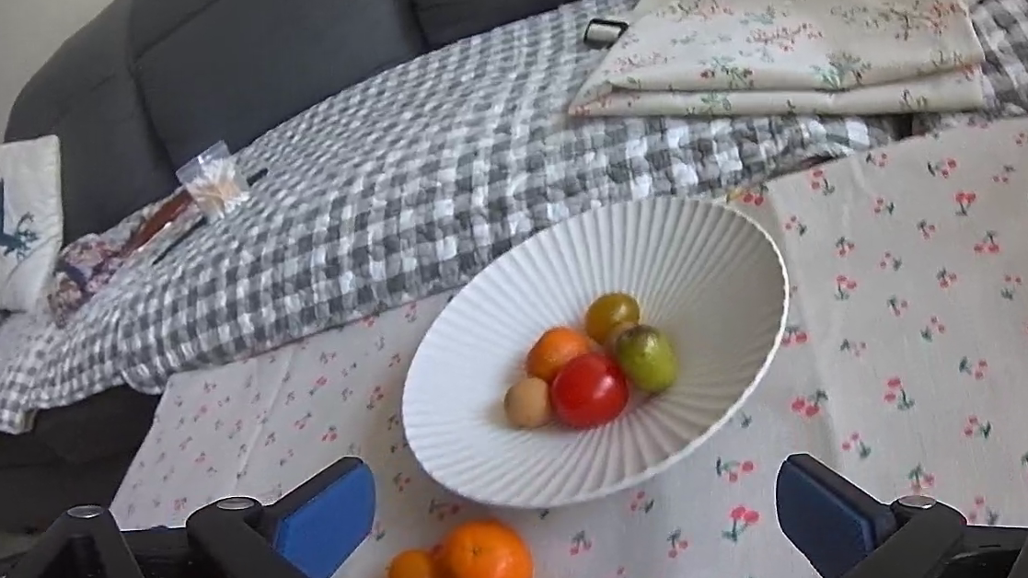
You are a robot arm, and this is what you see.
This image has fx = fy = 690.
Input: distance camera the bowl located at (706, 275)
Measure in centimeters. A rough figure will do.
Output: approx. 37 cm
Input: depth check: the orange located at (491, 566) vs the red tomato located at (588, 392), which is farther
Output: the red tomato
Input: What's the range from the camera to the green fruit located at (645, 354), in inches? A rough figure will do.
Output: approx. 13 in
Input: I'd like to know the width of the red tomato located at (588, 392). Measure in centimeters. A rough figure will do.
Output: approx. 4 cm
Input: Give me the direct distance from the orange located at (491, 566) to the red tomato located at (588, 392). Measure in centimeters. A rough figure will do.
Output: approx. 10 cm
